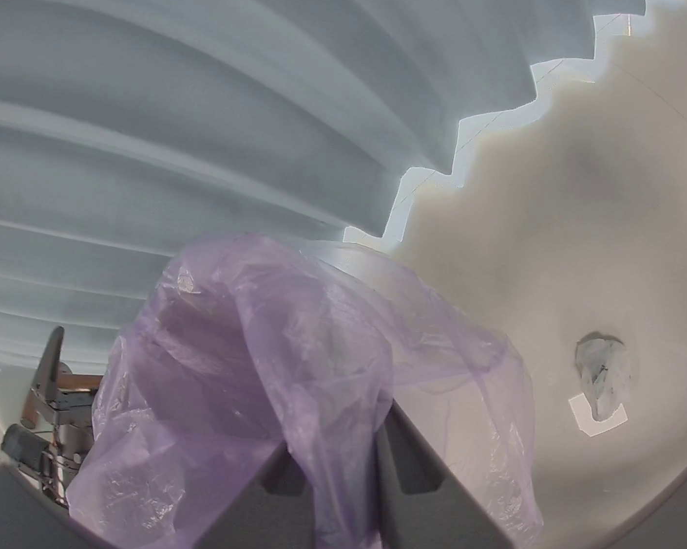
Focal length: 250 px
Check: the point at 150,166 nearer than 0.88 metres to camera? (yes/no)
Yes.

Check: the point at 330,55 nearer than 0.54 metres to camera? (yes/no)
Yes.

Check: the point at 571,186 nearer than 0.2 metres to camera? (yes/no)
No.

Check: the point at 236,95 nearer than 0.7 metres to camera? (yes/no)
Yes.

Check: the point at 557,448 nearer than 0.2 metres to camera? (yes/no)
No.

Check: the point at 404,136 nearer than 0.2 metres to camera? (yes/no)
No.

